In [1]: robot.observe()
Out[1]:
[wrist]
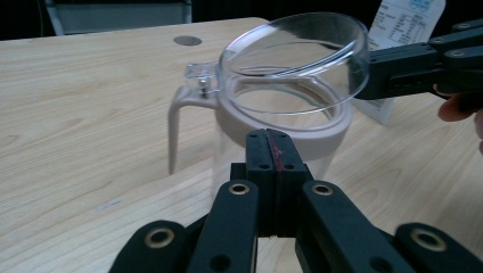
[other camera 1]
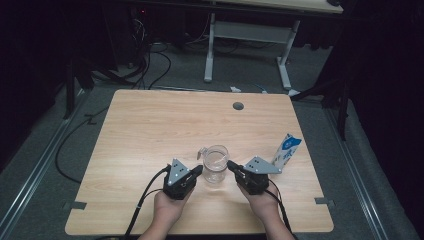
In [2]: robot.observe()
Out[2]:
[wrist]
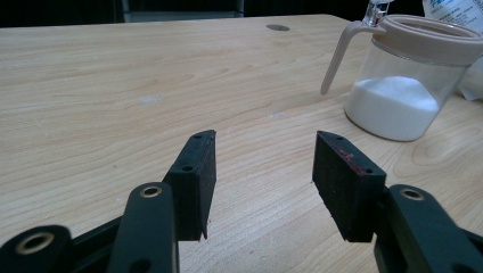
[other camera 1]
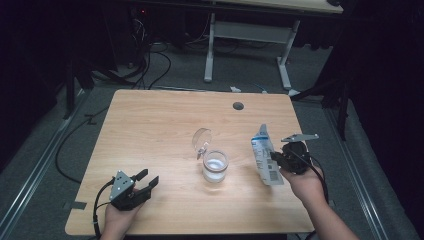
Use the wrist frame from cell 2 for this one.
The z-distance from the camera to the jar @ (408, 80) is 20cm.
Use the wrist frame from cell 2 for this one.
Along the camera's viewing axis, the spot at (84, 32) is 38cm out.
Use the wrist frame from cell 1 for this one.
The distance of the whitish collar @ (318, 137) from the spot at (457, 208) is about 19cm.
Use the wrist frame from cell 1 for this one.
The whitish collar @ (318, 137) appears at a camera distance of 12cm.
